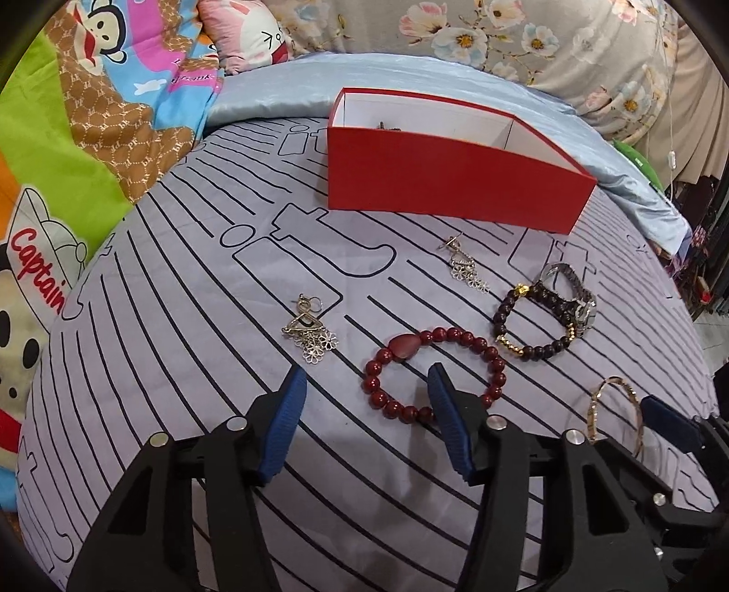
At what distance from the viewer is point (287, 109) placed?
0.33 m

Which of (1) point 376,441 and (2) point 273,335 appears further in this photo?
(2) point 273,335

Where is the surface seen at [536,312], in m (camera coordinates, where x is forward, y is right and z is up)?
(0.158, 0.112, -0.011)

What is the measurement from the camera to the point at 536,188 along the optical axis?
0.18m

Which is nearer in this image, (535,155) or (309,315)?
(309,315)

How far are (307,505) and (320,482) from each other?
1.2cm

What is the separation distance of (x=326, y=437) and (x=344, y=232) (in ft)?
0.43

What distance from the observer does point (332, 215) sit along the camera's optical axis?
0.20m

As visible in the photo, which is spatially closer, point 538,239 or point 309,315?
point 309,315

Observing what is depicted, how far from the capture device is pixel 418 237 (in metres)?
0.19

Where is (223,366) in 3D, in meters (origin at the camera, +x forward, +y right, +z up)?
(0.124, -0.070, -0.035)

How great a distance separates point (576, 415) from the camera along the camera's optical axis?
11.5cm

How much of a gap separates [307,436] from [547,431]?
121mm

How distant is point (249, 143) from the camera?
0.950 feet

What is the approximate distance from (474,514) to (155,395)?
0.16 m

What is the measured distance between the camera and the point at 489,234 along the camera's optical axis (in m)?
0.20

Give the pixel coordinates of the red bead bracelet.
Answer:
[405, 347]

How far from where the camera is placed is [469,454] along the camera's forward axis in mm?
65
